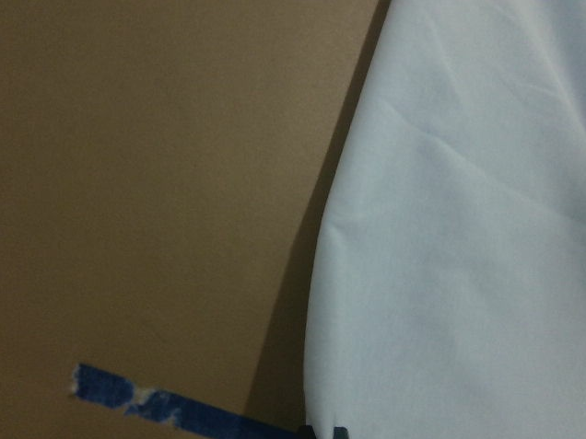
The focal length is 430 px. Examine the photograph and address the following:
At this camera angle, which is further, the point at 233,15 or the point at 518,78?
the point at 518,78

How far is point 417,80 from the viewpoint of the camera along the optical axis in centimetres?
19.3

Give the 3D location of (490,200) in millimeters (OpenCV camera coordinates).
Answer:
(94, -9, 204)

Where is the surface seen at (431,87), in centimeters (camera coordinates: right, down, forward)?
(6.3, -6.0, 19.6)

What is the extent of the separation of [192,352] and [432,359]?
0.099 meters

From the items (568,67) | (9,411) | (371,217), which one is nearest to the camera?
(9,411)

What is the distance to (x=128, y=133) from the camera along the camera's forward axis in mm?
147

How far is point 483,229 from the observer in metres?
0.200

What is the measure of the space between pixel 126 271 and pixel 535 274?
18.8 cm

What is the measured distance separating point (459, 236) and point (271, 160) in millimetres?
93

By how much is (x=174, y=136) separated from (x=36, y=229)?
0.053 metres

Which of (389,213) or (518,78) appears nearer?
(389,213)

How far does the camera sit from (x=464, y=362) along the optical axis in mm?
186

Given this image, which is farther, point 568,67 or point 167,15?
point 568,67

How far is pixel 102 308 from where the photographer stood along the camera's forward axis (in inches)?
5.44

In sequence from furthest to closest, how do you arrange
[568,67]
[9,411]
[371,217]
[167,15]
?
1. [568,67]
2. [371,217]
3. [167,15]
4. [9,411]

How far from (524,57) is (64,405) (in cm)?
25.4

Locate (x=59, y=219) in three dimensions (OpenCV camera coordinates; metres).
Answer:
(-0.074, 0.000, 0.136)

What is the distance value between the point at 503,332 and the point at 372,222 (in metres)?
0.086

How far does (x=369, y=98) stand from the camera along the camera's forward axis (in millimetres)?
182

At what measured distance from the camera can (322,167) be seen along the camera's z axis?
0.173 m

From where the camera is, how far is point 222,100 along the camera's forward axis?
16.0 cm

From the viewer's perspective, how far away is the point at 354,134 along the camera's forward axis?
0.583 feet
